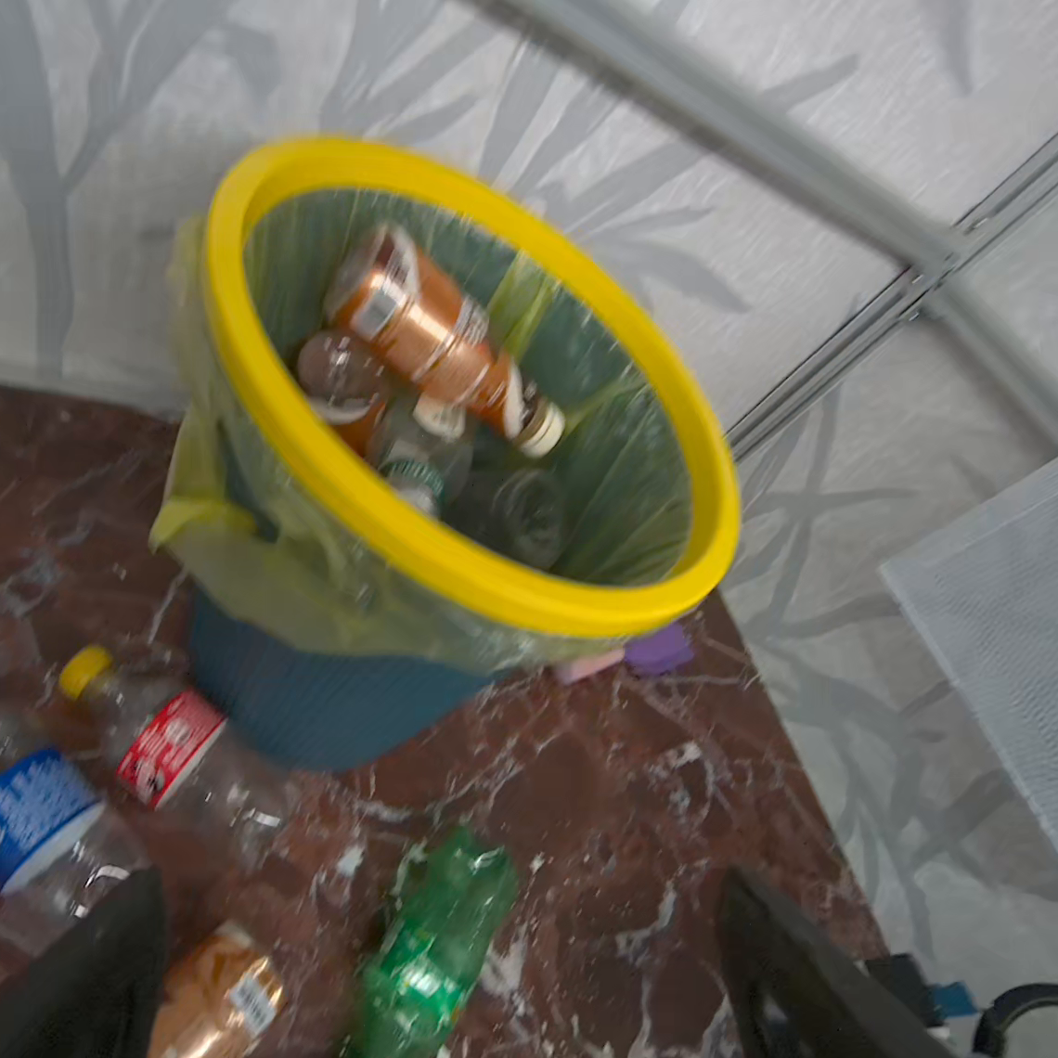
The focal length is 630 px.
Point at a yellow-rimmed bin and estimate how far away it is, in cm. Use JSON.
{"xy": [354, 623], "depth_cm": 22.7}
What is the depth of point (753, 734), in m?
0.701
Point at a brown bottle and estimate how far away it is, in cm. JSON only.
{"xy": [398, 302], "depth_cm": 33.8}
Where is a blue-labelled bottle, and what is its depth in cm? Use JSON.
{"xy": [51, 843], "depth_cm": 31.4}
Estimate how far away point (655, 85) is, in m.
0.440
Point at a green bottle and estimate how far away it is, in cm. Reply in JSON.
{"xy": [417, 982], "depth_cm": 36.5}
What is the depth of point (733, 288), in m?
0.665
